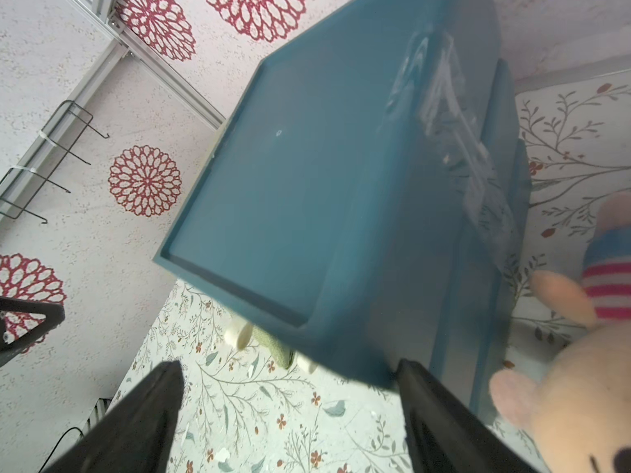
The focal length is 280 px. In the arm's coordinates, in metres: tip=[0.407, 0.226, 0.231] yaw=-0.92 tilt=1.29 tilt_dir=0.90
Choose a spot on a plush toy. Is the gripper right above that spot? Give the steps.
Plush toy: pixel (601, 415)
Where the gripper would land: (289, 379)
Gap right in the image: about 0.080 m
Gap up in the image: about -0.002 m
Image right, in the arm's axes = (cos(yaw), sin(yaw)) = (cos(-0.92), sin(-0.92)) = (0.606, -0.796)
Image up, in the arm's axes = (-sin(yaw), cos(yaw)) = (0.796, 0.606)
Move = gap right * image right + gap up * image up = 0.080 * (0.606, -0.796) + (-0.002) * (0.796, 0.606) = (0.047, -0.065) m
New position = tip + move = (0.407, 0.226) + (0.047, -0.065) = (0.454, 0.161) m
Length of the move = sqrt(0.047^2 + (-0.065)^2) = 0.080 m
Lined up (within 0.02 m)? 0.080 >= 0.02, so no
